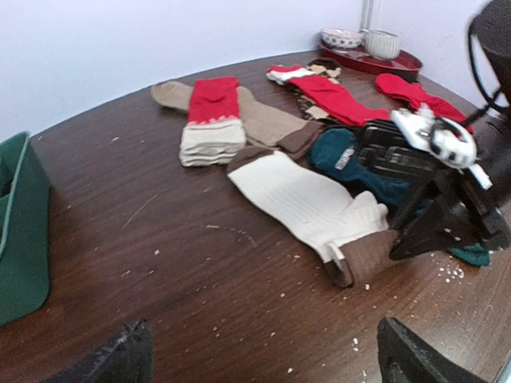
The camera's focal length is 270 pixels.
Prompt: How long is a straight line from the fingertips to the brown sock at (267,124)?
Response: roughly 31.5 centimetres

